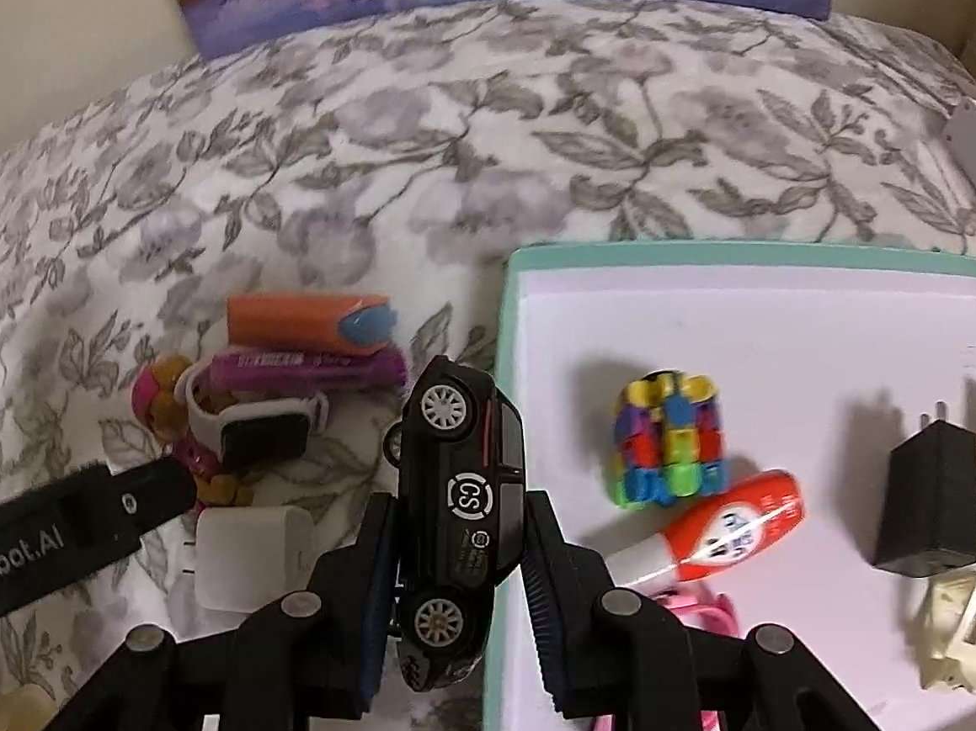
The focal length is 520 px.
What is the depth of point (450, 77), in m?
0.295
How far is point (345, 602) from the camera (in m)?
0.081
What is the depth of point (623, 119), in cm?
25.4
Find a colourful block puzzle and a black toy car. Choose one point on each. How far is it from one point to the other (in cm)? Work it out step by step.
Colourful block puzzle: pixel (670, 445), depth: about 14.6 cm
Black toy car: pixel (460, 470), depth: about 10.6 cm
Difference in the image plane: about 6.5 cm
Depth difference = 14.6 - 10.6 = 4.0 cm
Straight-line distance = sqrt(difference in the image plane^2 + depth difference^2) = sqrt(6.5^2 + 4.0^2) = 7.6 cm
